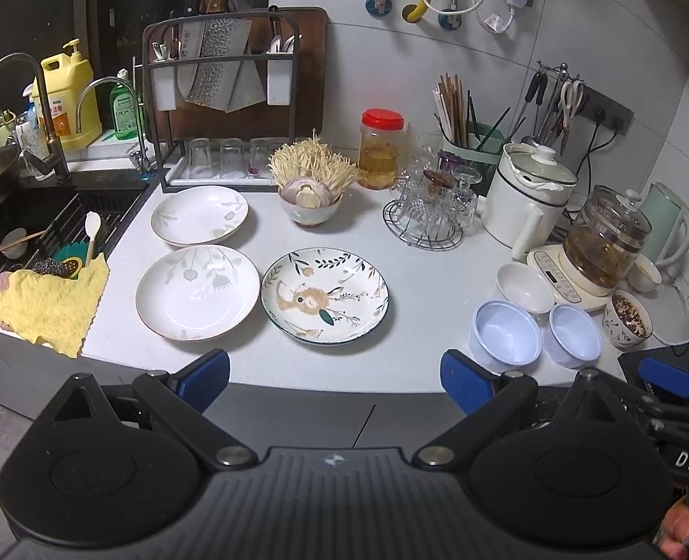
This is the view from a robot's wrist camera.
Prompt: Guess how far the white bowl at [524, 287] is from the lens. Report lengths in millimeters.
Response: about 575 mm

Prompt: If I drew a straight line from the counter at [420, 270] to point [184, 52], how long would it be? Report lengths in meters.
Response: about 0.588 m

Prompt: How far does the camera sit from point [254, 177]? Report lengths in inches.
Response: about 28.6 in

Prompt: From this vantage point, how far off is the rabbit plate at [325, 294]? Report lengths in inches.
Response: about 20.3 in

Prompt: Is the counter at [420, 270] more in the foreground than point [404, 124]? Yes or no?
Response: yes

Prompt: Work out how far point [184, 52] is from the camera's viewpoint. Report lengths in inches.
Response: about 18.9 in

